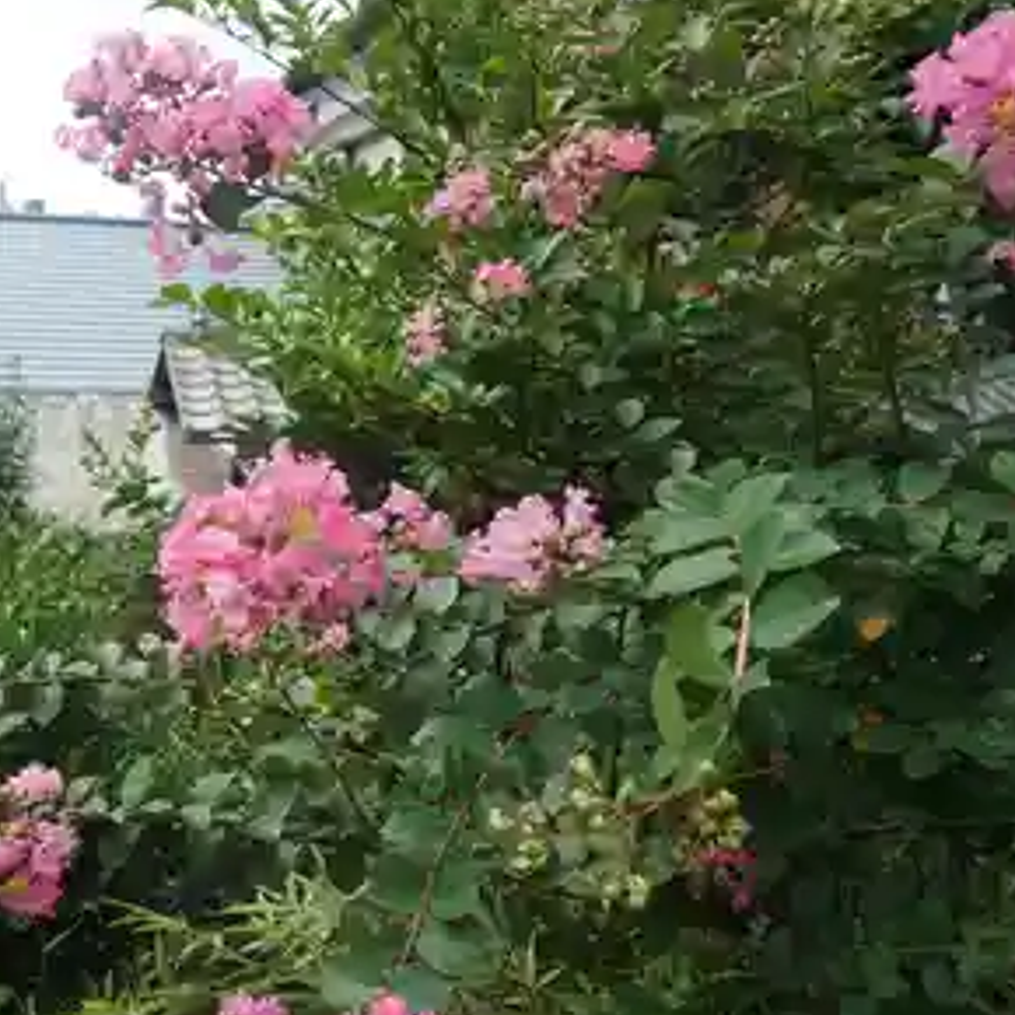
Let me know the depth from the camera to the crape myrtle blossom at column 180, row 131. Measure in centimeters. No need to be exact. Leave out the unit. 178
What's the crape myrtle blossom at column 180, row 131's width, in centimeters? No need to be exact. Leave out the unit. 17
